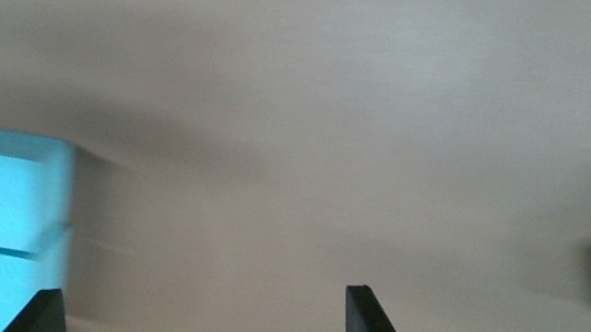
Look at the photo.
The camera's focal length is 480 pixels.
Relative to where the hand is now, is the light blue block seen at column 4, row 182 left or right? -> Pretty sure it's left.
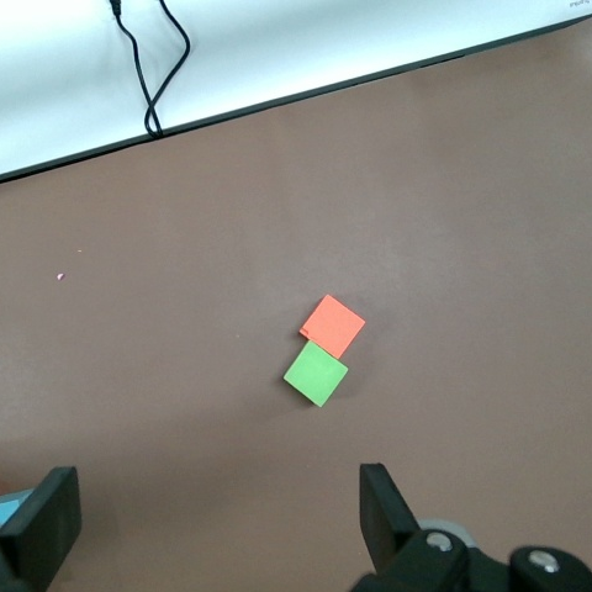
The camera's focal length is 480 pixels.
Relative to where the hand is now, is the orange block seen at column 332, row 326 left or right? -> Pretty sure it's right.
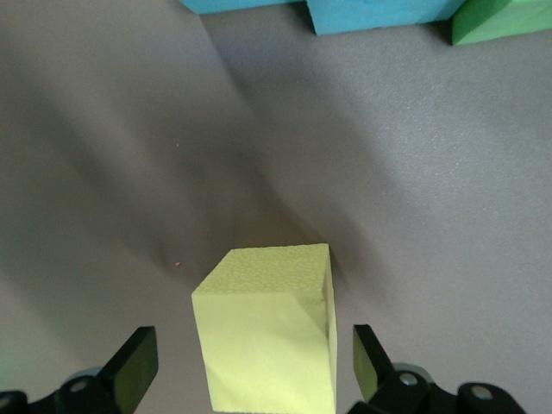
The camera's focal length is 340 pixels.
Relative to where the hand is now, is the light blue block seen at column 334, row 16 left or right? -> Pretty sure it's right.
